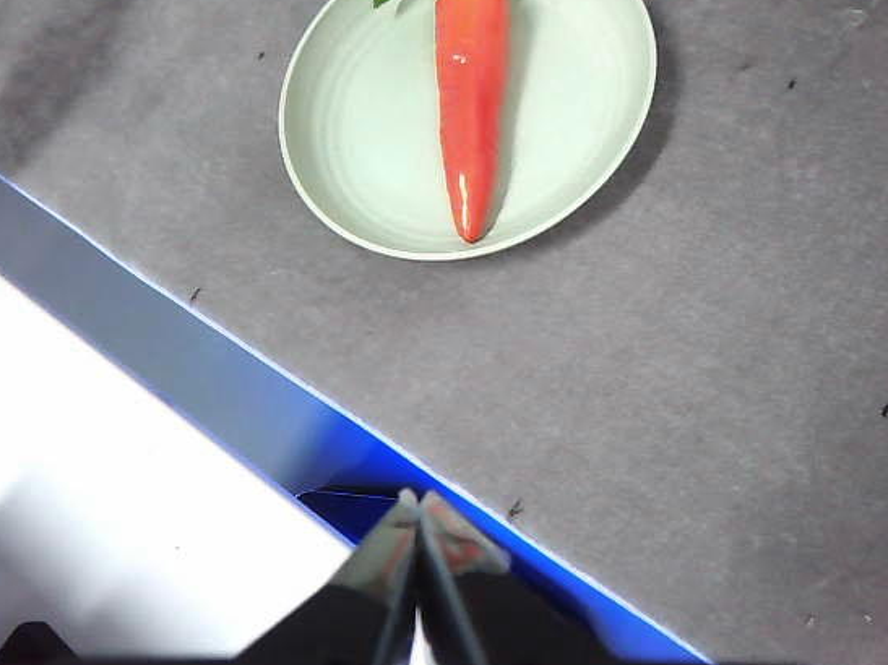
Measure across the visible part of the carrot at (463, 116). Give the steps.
Real size ≈ 3.1 cm
Endpoints: (439, 116), (500, 116)
Apparent size = 500 - 439 = 61 px
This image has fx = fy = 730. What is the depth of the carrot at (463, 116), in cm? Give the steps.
Depth = focal length · real size / apparent size = 730 · 3.1 / 61 = 37.1 cm
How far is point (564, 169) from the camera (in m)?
0.372
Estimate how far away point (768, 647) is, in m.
0.298
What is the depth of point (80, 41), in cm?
49.5
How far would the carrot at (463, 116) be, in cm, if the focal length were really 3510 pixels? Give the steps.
Depth = focal length · real size / apparent size = 3510 · 3.1 / 61 = 178.4 cm
